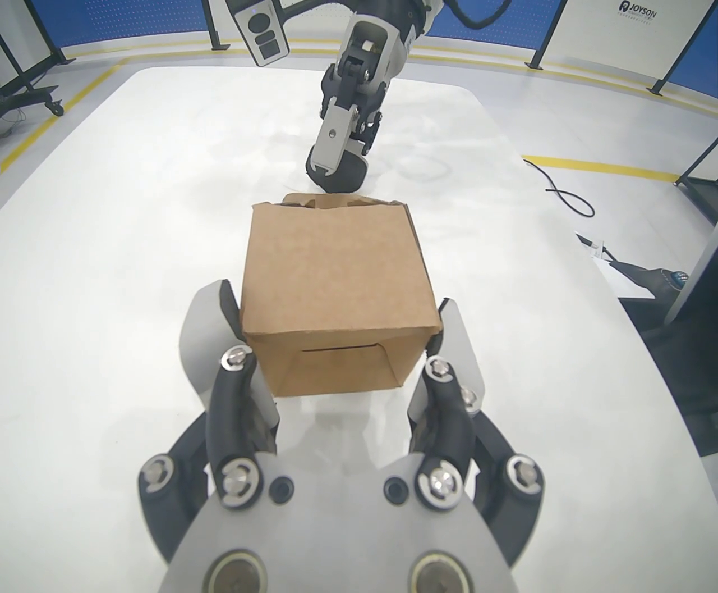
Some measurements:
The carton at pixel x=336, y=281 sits 11.5 centimeters from the camera.
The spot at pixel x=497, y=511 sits 6.2 centimeters from the camera.
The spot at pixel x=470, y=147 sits 35.5 centimeters from the camera.
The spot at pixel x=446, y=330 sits 10.9 centimeters from the camera.
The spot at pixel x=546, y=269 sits 24.1 centimeters from the camera.
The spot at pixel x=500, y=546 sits 5.6 centimeters from the camera.
